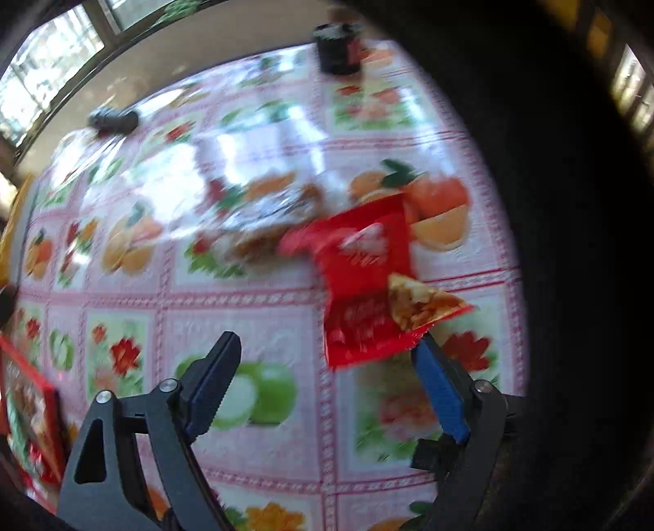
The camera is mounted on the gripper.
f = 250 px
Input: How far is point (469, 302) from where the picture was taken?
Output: 5.1 inches
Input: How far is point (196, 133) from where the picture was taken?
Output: 8.4 inches
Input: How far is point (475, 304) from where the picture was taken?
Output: 5.1 inches
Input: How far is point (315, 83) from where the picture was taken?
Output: 8.6 inches
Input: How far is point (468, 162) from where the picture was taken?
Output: 6.1 inches
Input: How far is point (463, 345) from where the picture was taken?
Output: 4.9 inches
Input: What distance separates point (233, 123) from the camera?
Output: 8.2 inches
